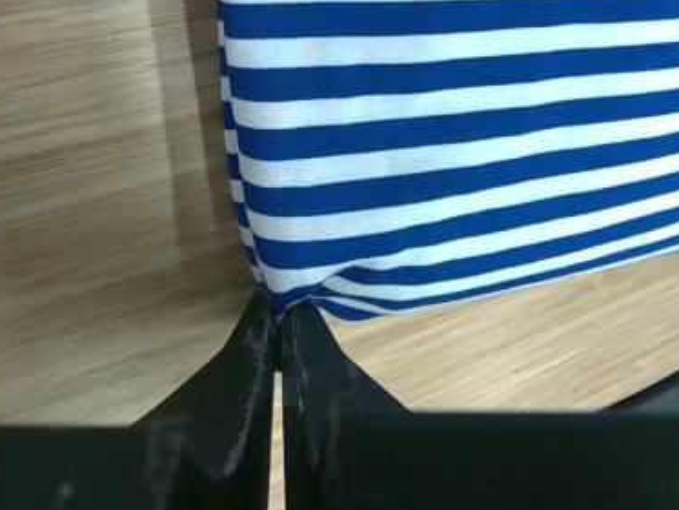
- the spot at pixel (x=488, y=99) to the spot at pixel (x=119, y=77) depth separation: 1.2 inches
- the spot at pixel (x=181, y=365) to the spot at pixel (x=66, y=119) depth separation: 1.3 inches
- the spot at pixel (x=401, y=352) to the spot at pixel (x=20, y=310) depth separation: 2.2 inches
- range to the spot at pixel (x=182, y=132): 5.0 inches
